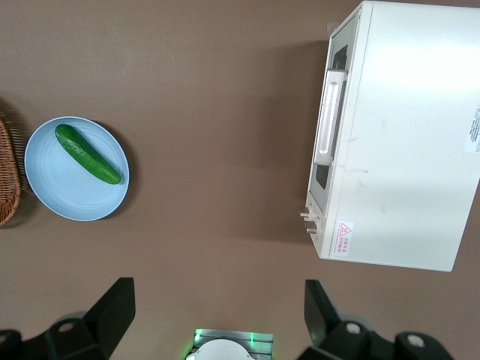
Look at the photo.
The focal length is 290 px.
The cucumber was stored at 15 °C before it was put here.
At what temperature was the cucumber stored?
15 °C

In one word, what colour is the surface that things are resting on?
Brown

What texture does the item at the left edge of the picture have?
It has a woven, wicker-like texture.

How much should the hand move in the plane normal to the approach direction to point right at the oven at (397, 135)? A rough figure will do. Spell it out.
twenty-two centimetres to the right, then eight centimetres up

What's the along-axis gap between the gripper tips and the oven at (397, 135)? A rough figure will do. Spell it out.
twenty-five centimetres

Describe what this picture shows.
A cucumber lies on a light blue plate on a brown surface, with a white toaster oven on the right, part of a woven basket on the left and dark gripper parts along the bottom edge.

